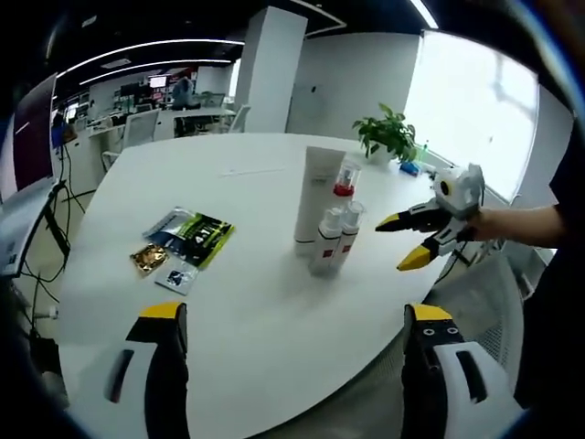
Comparing how far the round white table at <228, 311> and the tall tube at <315, 197> are from the camera, the nearer is the round white table.
Looking through the camera, the potted plant at <388, 133> is about eighty-seven centimetres away.
Of the spot at <224, 371> and the spot at <288, 125>, the one farther from the camera is the spot at <288, 125>.
Comparing how far the spot at <298, 101> and the spot at <161, 154> are from the camera, the farther is the spot at <298, 101>.
Looking at the spot at <228, 255> and the spot at <286, 139>, what sits nearer the lens is the spot at <228, 255>.
